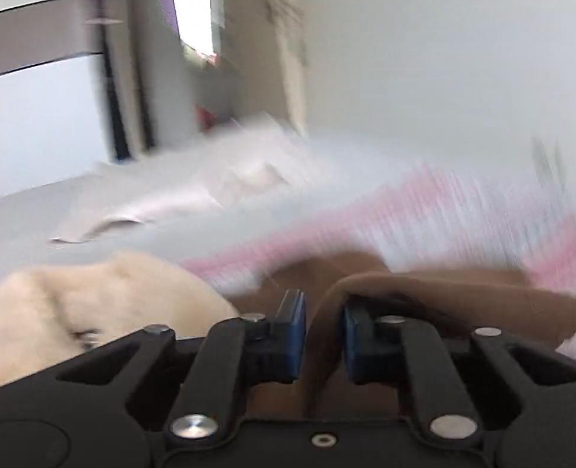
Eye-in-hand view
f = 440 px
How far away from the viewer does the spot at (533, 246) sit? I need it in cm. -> about 43.8 cm
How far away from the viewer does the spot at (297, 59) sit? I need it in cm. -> about 198.0 cm
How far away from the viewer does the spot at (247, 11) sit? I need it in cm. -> about 221.7 cm
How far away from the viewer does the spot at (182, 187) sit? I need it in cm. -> about 83.6 cm
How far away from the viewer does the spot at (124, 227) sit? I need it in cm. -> about 69.9 cm
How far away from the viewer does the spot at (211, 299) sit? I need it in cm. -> about 37.2 cm
